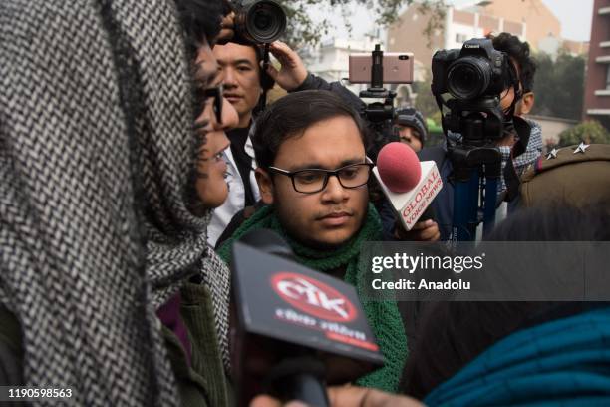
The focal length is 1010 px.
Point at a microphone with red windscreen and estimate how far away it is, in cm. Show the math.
Pixel: (407, 182)
Opposite edges: (391, 143), (421, 216)
Apparent size = sqrt((421 - 391)^2 + (216 - 143)^2) = 79 px
Physical size: about 11.3 cm
Distance from the camera = focal length * physical size / apparent size = 1010 * 11.3 / 79 = 144.5 cm
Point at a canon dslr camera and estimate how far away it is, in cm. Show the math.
Pixel: (471, 71)
Opposite edges: (433, 73), (513, 69)
Apparent size = sqrt((513 - 433)^2 + (73 - 69)^2) = 80 px
Physical size: about 13.3 cm
Distance from the camera = focal length * physical size / apparent size = 1010 * 13.3 / 80 = 167.9 cm
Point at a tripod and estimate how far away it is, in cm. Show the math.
Pixel: (474, 168)
Opposite edges: (472, 240), (477, 102)
Apparent size = sqrt((477 - 472)^2 + (240 - 102)^2) = 138 px
Physical size: about 22.6 cm
Distance from the camera = focal length * physical size / apparent size = 1010 * 22.6 / 138 = 165.4 cm
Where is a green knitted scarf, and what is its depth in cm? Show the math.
Pixel: (354, 276)
Opposite edges: (270, 206), (406, 358)
Apparent size = sqrt((406 - 270)^2 + (358 - 206)^2) = 204 px
Physical size: about 28.1 cm
Distance from the camera = focal length * physical size / apparent size = 1010 * 28.1 / 204 = 139.1 cm
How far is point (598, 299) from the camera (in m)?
0.985
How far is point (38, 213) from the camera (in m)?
1.015
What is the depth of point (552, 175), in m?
1.369
